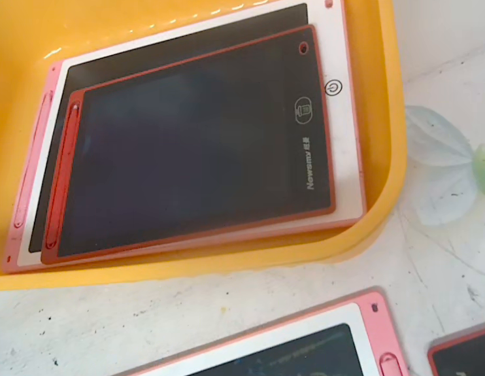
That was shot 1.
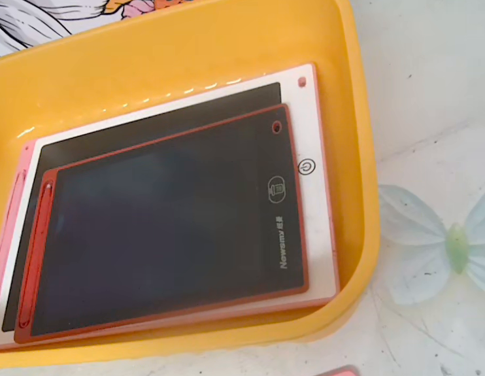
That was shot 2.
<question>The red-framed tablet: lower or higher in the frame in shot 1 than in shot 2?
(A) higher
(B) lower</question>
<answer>(A) higher</answer>
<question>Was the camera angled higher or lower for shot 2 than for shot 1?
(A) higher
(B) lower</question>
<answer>(A) higher</answer>
